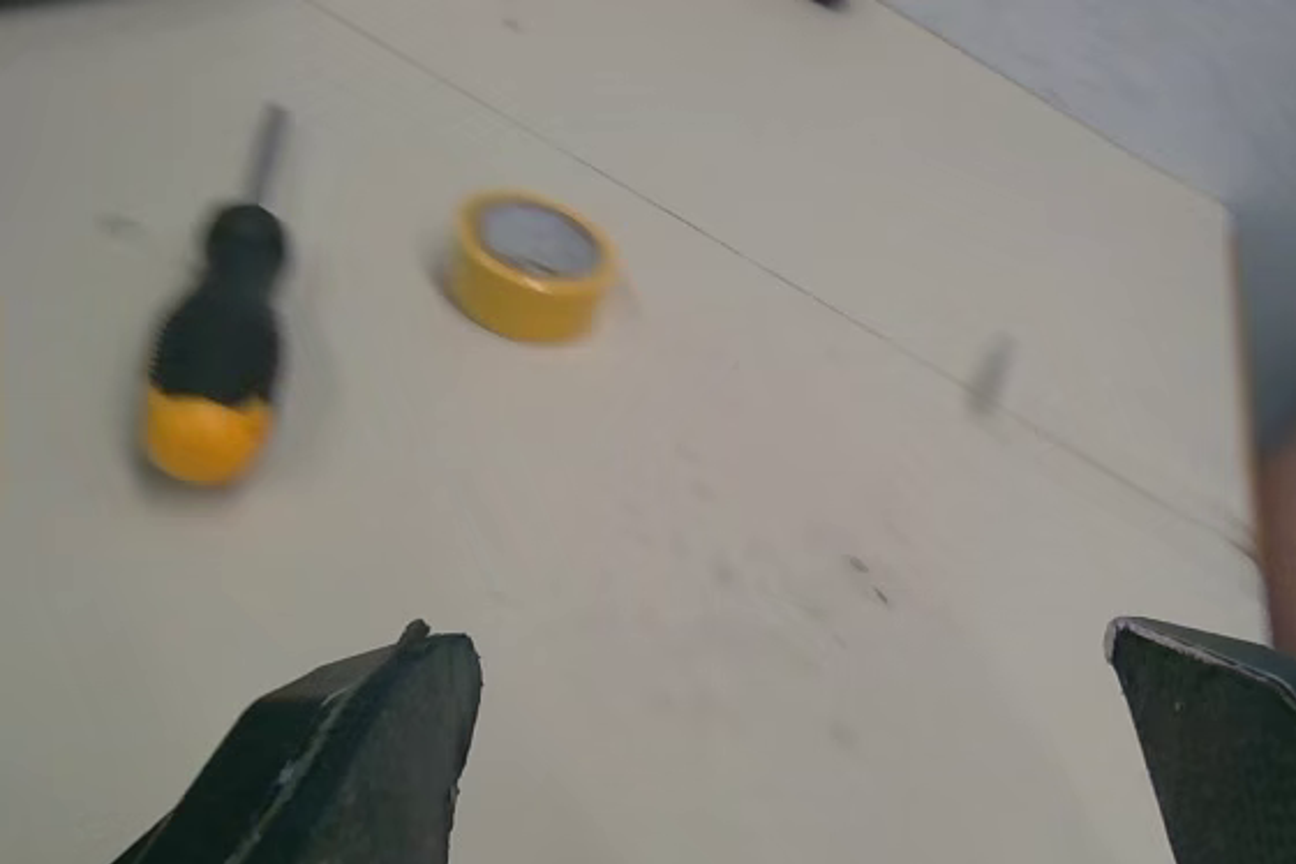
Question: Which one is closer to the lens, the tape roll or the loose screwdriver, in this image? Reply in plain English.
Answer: The loose screwdriver is closer.

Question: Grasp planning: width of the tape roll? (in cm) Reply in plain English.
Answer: I'd put it at 4.4 cm.

